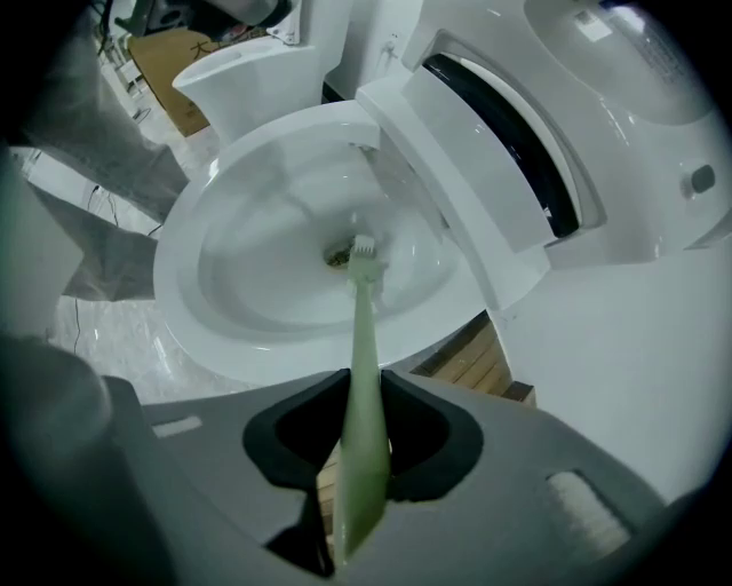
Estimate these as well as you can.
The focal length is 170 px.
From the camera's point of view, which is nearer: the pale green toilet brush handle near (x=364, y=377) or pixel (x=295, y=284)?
The pale green toilet brush handle near (x=364, y=377).

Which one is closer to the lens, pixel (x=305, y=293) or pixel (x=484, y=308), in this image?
Pixel (x=484, y=308).

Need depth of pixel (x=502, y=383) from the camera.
Approximately 54 centimetres.

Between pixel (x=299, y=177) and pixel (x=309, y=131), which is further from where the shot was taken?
Pixel (x=299, y=177).

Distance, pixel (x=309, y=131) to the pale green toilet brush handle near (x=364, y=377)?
Approximately 31 centimetres.

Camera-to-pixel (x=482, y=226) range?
Approximately 18 centimetres.

